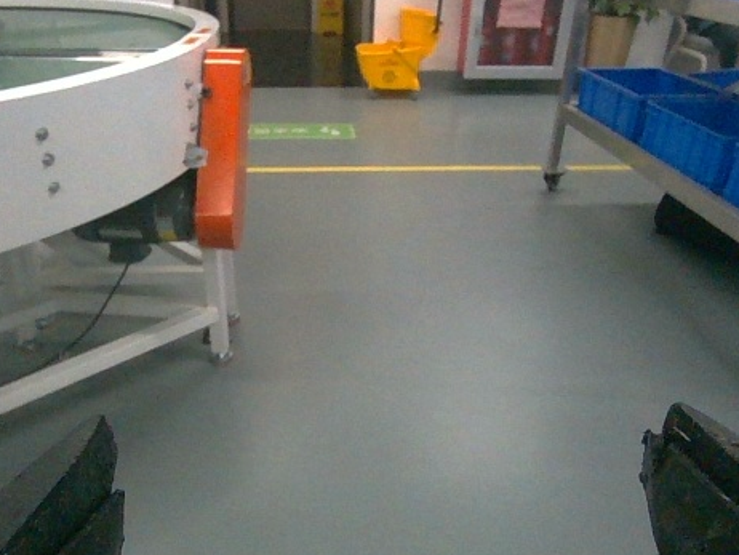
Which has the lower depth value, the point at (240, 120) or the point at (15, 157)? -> Looks like the point at (15, 157).
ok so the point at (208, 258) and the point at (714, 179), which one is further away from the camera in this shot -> Farther: the point at (714, 179)
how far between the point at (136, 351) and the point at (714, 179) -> The distance is about 5.5 feet.
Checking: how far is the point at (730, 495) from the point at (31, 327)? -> I'd say 6.4 feet.
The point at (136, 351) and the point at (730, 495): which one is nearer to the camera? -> It's the point at (730, 495).
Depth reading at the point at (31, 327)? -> Estimated at 5.7 feet.
